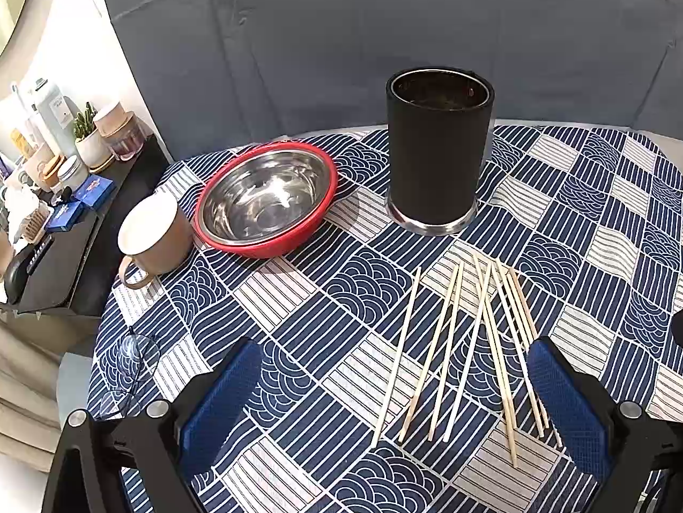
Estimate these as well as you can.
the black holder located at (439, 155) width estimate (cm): 10.2
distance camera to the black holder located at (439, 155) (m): 0.307
